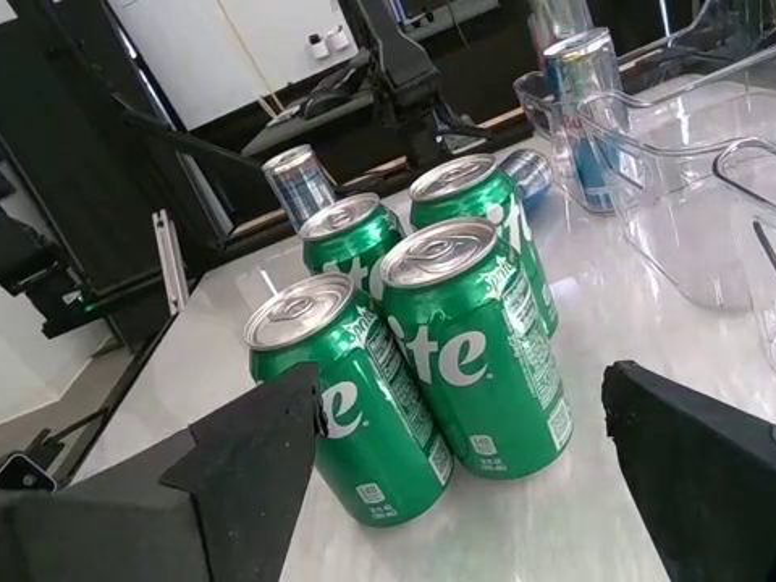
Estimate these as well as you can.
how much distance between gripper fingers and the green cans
10.1cm
